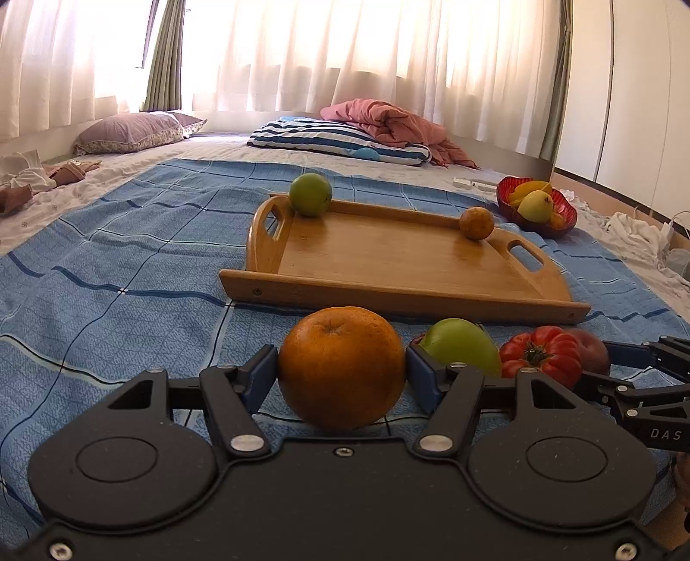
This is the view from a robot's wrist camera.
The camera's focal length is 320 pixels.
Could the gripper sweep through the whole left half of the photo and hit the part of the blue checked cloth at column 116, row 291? yes
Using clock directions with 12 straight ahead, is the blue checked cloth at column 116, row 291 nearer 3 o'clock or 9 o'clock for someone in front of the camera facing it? 3 o'clock
